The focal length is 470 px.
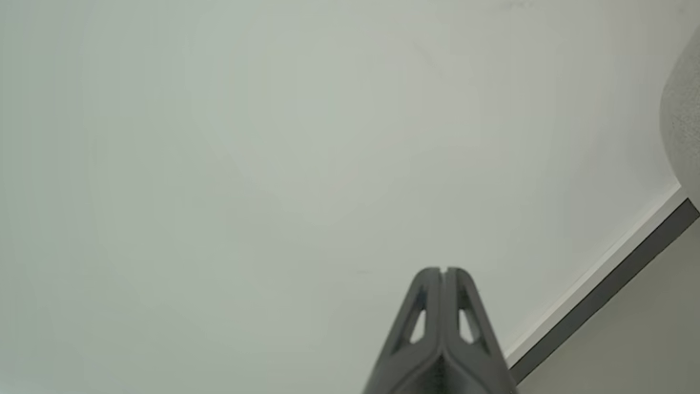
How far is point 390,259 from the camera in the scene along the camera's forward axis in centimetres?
72.3

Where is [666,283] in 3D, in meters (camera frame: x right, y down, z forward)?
(0.471, 0.126, 0.616)

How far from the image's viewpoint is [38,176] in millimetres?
735

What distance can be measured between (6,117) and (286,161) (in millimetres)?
357

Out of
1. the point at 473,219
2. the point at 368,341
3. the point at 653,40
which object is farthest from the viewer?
the point at 368,341

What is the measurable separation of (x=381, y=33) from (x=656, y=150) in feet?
1.325

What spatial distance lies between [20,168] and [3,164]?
22mm

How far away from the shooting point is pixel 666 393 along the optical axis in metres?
0.520

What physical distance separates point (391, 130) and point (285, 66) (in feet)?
0.490

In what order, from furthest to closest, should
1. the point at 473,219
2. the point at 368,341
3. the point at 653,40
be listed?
the point at 368,341 > the point at 473,219 > the point at 653,40

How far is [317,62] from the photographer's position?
2.028 ft

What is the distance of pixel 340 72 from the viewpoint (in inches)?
24.34

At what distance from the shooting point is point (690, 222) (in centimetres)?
62.1

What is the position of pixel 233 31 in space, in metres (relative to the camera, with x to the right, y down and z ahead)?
(-0.134, -0.193, 0.619)

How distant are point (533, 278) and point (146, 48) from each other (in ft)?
2.014

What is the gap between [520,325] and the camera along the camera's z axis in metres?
0.747

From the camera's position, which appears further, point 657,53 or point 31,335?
point 31,335

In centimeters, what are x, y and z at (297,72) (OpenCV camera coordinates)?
(-6.2, -15.2, 62.7)

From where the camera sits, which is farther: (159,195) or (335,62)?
(159,195)

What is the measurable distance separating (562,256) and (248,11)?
54.2 cm

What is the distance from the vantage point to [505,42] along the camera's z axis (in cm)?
57.3

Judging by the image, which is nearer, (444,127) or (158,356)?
(444,127)

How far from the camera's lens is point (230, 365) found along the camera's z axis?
85.2 centimetres
